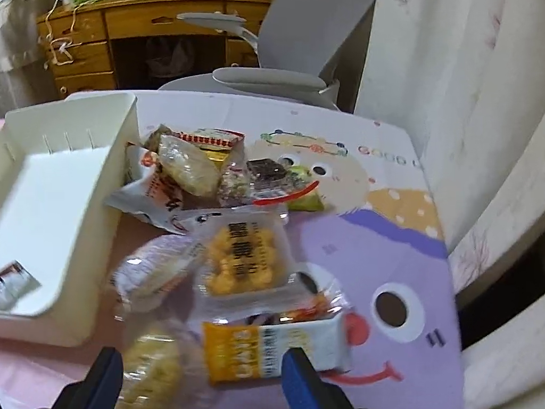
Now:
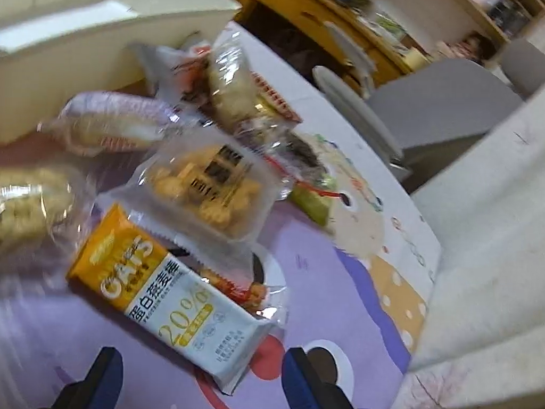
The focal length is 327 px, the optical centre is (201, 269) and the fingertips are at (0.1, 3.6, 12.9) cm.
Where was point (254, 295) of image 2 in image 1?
[320, 303]
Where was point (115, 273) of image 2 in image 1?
[239, 361]
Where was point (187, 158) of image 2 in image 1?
[214, 255]
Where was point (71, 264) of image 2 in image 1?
[209, 377]
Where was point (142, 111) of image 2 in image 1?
[167, 251]
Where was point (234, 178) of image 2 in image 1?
[254, 243]
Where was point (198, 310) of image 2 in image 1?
[300, 342]
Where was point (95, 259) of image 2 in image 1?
[222, 364]
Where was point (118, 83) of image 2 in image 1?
[114, 228]
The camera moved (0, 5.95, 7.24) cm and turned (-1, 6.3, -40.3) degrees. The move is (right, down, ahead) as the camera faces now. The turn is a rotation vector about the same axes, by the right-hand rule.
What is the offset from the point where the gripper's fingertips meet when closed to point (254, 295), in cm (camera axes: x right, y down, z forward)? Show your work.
In image 1: (320, 303)
Lens distortion: too large to triangulate
Depth by eye ≈ 21.4 cm
Right of the camera = (x - centre x) × depth / focal length = (254 - 201) × 21.4 / 327 = 3.5 cm
Down from the camera = (y - centre y) × depth / focal length = (295 - 269) × 21.4 / 327 = 1.7 cm
Offset = (right, down, depth) - fingertips = (3.5, 1.7, 21.4) - (0.1, 3.6, 12.9) = (3.4, -1.9, 8.5) cm
Would closing now pinch that exact spot? no
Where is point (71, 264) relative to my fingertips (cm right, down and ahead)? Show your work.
In image 1: (209, 377)
Lens distortion: small
Corrected for the turn = (209, 377) rotated by (1, -6.3, 40.3) degrees = (105, 340)
Disparity in y = 340 - 264 = 76 px
Pixels from centre = 340 - 269 = 71 px
Depth = (focal length × move down - pixels from centre × move ahead) / disparity = (327 × 5.95 - 71 × 7.24) / 76 = (1945.65 - 514.04) / 76 = 1431.61 / 76 = 18.8 cm
Right of the camera ≈ -8.0 cm
Down from the camera ≈ -0.3 cm
Offset = (right, down, depth) - fingertips = (-8.0, -0.3, 18.8) - (0.1, 3.6, 12.9) = (-8.1, -3.9, 5.9) cm
Would closing now pinch that exact spot? no
